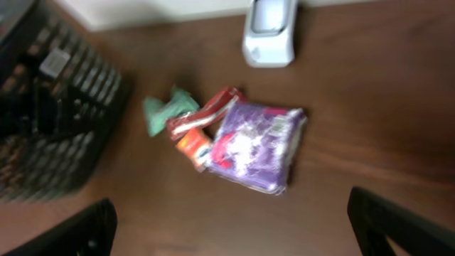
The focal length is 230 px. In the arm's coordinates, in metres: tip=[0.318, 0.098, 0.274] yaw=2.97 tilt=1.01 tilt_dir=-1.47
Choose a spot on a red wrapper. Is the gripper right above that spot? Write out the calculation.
Red wrapper: at (200, 119)
Where the gripper would land: (305, 245)
Error right in the picture ≈ -0.159 m
Error up in the picture ≈ 0.219 m
Picture right, in the arm's axes = (cos(yaw), sin(yaw)) = (cos(2.97), sin(2.97)) = (-0.985, 0.171)
Picture up, in the arm's axes = (-sin(yaw), cos(yaw)) = (-0.171, -0.985)
Move = error right · picture right + error up · picture up = -0.159 · (-0.985, 0.171) + 0.219 · (-0.171, -0.985) = (0.119, -0.243) m
Goal = tip + move = (0.318, 0.098) + (0.119, -0.243) = (0.437, -0.145) m
Length of the move = √(0.119² + (-0.243)²) = 0.271 m
Lined up (within 0.02 m)? 0.271 ≥ 0.02, so no
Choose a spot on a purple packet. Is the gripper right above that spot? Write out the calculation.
Purple packet: at (259, 131)
Where the gripper would land: (305, 245)
Error right in the picture ≈ -0.035 m
Error up in the picture ≈ 0.151 m
Picture right, in the arm's axes = (cos(yaw), sin(yaw)) = (cos(2.97), sin(2.97)) = (-0.985, 0.171)
Picture up, in the arm's axes = (-sin(yaw), cos(yaw)) = (-0.171, -0.985)
Move = error right · picture right + error up · picture up = -0.035 · (-0.985, 0.171) + 0.151 · (-0.171, -0.985) = (0.009, -0.155) m
Goal = tip + move = (0.318, 0.098) + (0.009, -0.155) = (0.327, -0.057) m
Length of the move = √(0.009² + (-0.155)²) = 0.155 m
Lined up (within 0.02 m)? 0.155 ≥ 0.02, so no
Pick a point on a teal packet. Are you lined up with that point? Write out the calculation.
Teal packet: at (160, 111)
Where the gripper would land: (305, 245)
Error right in the picture ≈ -0.250 m
Error up in the picture ≈ 0.254 m
Picture right, in the arm's axes = (cos(yaw), sin(yaw)) = (cos(2.97), sin(2.97)) = (-0.985, 0.171)
Picture up, in the arm's axes = (-sin(yaw), cos(yaw)) = (-0.171, -0.985)
Move = error right · picture right + error up · picture up = -0.250 · (-0.985, 0.171) + 0.254 · (-0.171, -0.985) = (0.203, -0.293) m
Goal = tip + move = (0.318, 0.098) + (0.203, -0.293) = (0.521, -0.195) m
Length of the move = √(0.203² + (-0.293)²) = 0.356 m
Lined up (within 0.02 m)? 0.356 ≥ 0.02, so no
